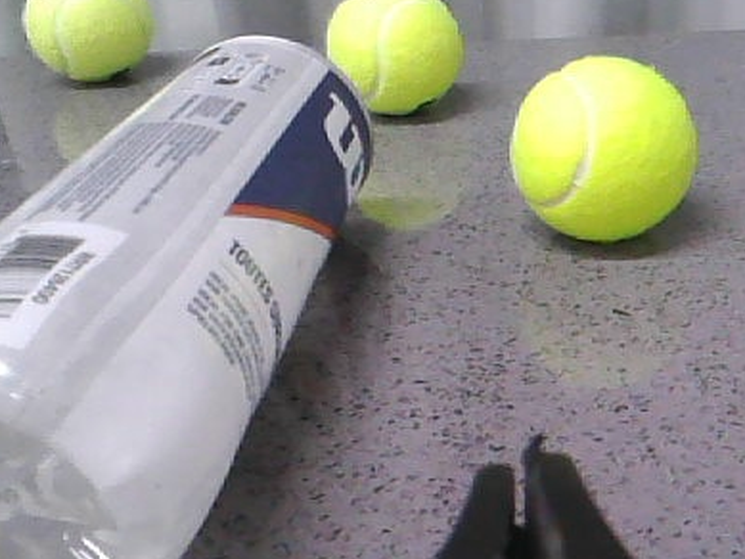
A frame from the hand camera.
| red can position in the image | no red can in view |
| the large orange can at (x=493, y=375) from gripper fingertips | no large orange can in view |
| tool tip to the tennis can at (x=140, y=307) along axis | 77 millimetres |
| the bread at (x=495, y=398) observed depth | bread not visible |
